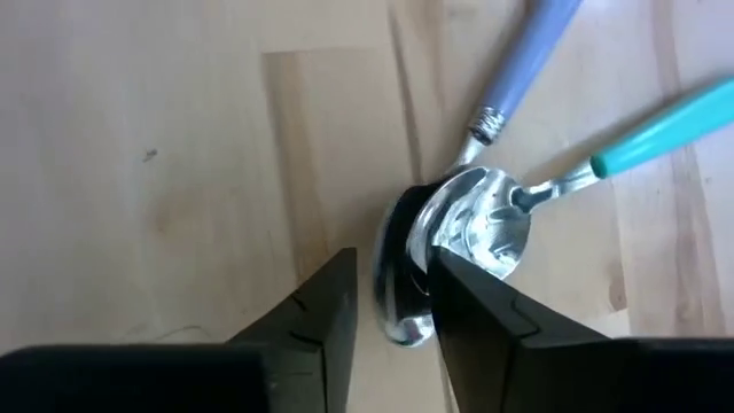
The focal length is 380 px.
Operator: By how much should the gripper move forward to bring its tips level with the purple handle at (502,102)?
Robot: about 4.1 centimeters
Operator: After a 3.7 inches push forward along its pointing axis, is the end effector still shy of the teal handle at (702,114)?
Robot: no
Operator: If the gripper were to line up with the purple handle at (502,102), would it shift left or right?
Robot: right
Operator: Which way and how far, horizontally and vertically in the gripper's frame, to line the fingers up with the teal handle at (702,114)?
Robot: right 12.6 centimeters; up 3.8 centimeters
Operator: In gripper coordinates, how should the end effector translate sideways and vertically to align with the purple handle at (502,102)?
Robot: right 3.7 centimeters; up 4.4 centimeters
